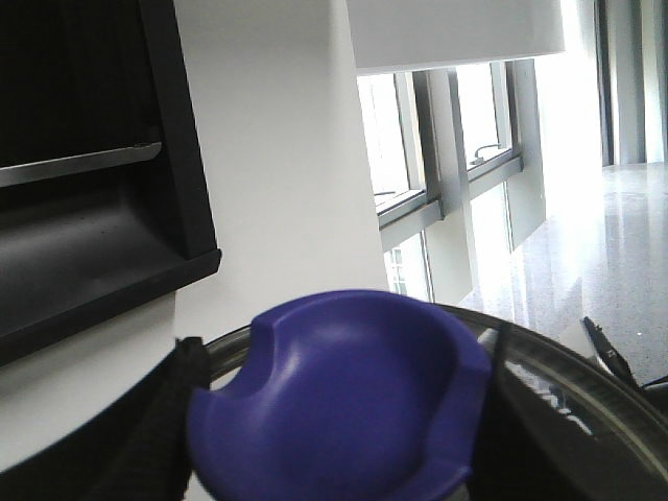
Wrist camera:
The point at 317,392 has a depth from the camera of 107 millimetres.
From the lens, the point at 426,146 is about 1698 millimetres away.
Seen from the camera, the point at 162,239 lies at a depth of 453 millimetres.
Along the camera's viewing axis, the point at 17,164 is 349 millimetres out.
The point at 146,377 lies at a distance from the point at 14,84 of about 385 millimetres.
The z-distance from the camera to the point at 146,377 is 91 millimetres.
